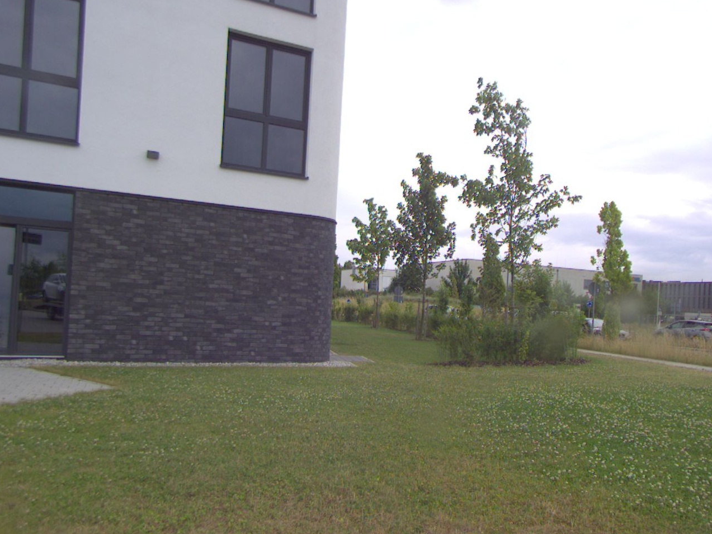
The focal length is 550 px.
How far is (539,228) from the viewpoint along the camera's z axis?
14662 mm

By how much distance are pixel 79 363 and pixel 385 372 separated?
5.03 m

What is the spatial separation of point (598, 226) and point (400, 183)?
9.09 metres

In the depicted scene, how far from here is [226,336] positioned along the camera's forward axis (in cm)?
1056

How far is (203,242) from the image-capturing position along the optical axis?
10.4 meters

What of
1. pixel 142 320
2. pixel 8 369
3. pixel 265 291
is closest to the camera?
pixel 8 369

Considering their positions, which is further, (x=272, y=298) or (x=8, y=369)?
(x=272, y=298)

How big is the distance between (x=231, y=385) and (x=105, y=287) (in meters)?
3.70

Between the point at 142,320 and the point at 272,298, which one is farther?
the point at 272,298

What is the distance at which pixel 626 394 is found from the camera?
771 cm

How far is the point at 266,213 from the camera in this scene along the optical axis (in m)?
10.9

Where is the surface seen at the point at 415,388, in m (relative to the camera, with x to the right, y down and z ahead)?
(0.85, 1.69, 7.85)

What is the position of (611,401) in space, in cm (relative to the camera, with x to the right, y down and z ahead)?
(340, 172, 718)

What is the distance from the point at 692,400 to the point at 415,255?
13.0 m

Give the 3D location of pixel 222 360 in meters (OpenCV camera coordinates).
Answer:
(-2.48, 1.68, 10.28)

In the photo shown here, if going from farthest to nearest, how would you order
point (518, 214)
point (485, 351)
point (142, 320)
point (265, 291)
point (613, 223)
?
point (613, 223), point (518, 214), point (485, 351), point (265, 291), point (142, 320)

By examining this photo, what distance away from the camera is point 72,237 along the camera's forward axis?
9.60 metres

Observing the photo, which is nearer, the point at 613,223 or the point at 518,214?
the point at 518,214

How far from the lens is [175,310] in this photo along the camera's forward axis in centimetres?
1022

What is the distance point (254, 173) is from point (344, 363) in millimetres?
3958

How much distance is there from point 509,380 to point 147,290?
6.53 metres

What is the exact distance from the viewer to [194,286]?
10.3 m

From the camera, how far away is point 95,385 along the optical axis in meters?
7.25
